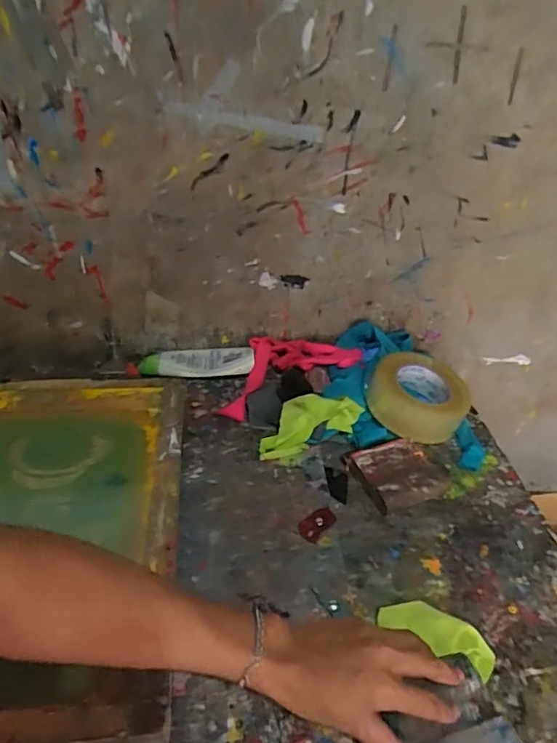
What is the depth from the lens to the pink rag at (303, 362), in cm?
83.0
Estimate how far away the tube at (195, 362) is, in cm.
85.7
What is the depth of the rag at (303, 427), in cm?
73.9
